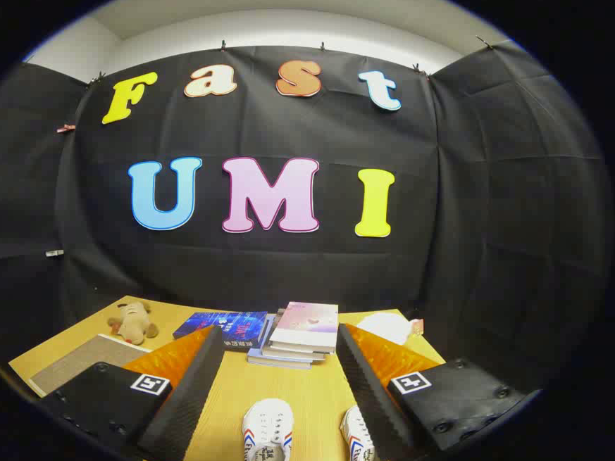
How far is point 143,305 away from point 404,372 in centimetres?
86.7

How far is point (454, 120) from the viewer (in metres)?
0.86

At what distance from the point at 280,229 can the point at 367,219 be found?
0.35 meters

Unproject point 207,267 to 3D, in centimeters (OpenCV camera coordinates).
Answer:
(-39.1, 16.8, 83.7)

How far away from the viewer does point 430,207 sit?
95.6cm

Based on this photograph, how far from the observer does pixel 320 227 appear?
2.906ft

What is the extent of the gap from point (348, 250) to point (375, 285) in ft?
0.73

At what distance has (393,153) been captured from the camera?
3.003ft

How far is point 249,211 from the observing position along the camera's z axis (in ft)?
2.77

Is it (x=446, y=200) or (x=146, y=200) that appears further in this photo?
(x=446, y=200)

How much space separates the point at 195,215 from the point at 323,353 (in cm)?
71.1

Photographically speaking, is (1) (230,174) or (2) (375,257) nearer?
(1) (230,174)

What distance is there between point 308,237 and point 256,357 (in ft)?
1.74

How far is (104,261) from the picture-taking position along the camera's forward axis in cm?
77.8

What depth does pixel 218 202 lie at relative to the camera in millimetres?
825

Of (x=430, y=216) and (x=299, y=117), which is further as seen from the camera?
(x=430, y=216)

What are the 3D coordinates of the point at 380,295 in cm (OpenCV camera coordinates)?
(32.4, 32.6, 94.7)

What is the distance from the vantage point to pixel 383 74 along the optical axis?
0.89 meters

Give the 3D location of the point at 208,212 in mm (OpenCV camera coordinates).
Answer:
(-377, -82, 822)

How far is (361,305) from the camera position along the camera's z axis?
93.4cm

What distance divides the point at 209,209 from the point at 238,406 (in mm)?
754
